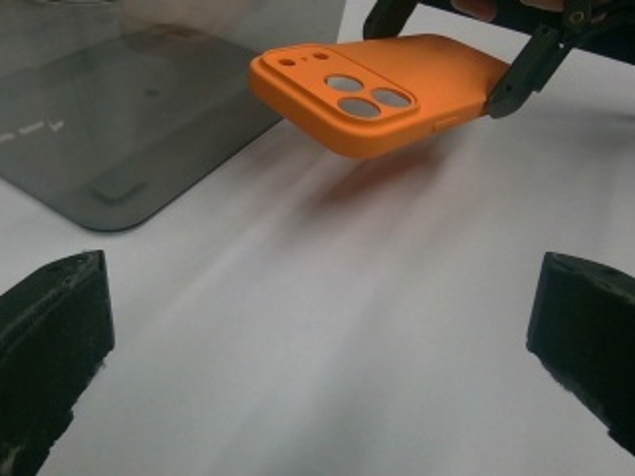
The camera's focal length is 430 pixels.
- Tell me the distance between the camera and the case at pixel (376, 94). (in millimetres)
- 183 mm.
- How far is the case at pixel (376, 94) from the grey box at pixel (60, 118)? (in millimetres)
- 123 mm.
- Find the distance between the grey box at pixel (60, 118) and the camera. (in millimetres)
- 146 mm.
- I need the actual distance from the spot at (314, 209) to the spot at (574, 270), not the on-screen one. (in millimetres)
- 162 mm.
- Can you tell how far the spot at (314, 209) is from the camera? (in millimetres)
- 232 mm.
